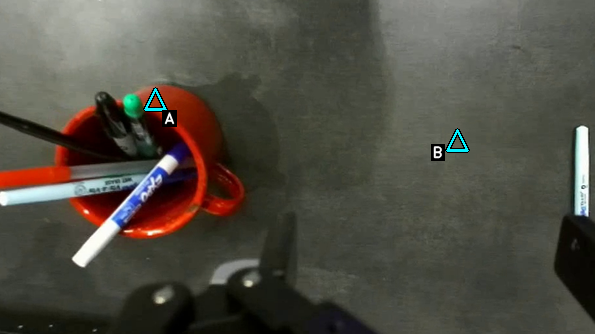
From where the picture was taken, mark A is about 31.3 centimeters away.
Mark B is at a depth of 36.7 centimeters.
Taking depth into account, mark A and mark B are 22.3 centimeters apart.
